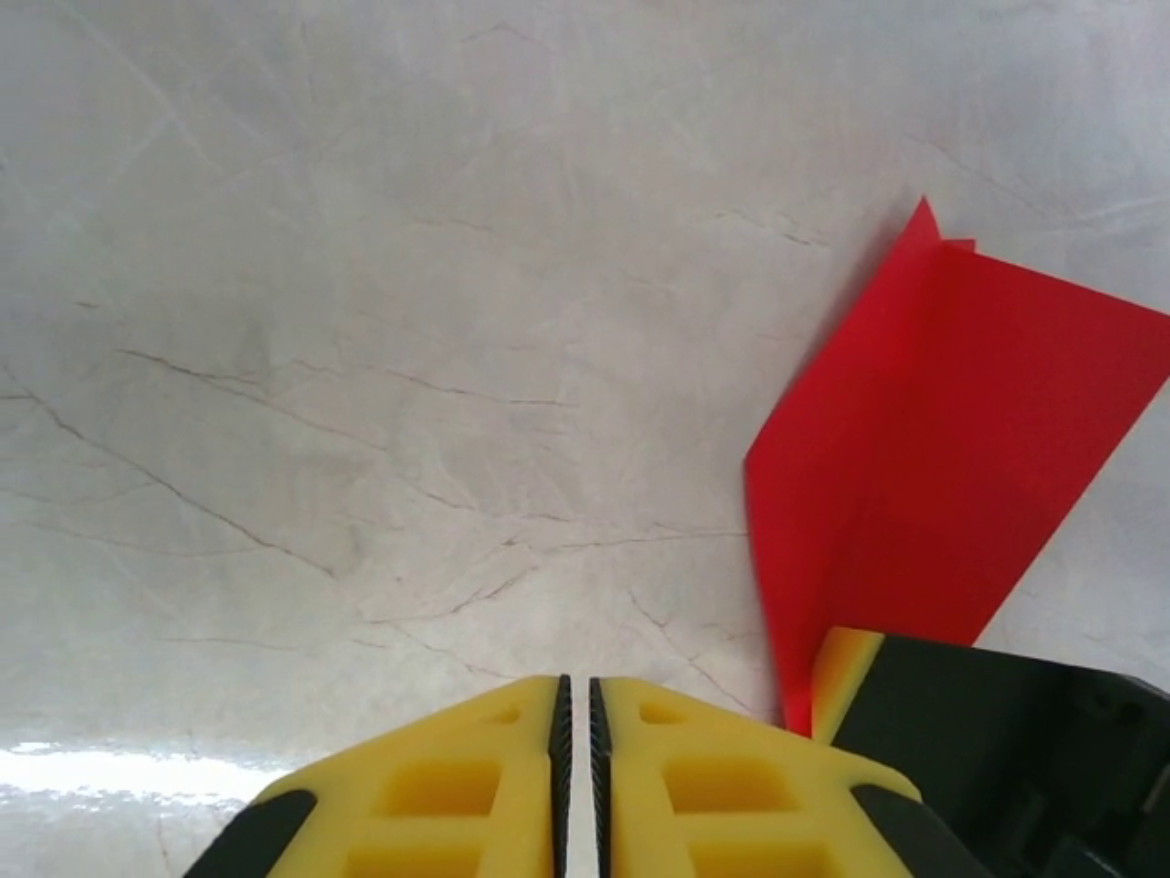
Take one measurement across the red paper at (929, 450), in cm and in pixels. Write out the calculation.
Real span ≈ 13.4 cm
Edges: (775, 666), (1053, 278)
Span in the image = √((1053 - 775)² + (666 - 278)²) = 477 px
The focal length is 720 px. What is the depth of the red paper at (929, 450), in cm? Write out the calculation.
Distance = focal length × real span / span in the image = 720 × 13.4 / 477 = 20.2 cm
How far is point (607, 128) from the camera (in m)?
0.16
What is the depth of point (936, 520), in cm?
20.8
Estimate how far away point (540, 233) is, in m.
0.16
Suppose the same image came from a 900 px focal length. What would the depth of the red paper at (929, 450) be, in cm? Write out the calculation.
Distance = focal length × real span / span in the image = 900 × 13.4 / 477 = 25.3 cm
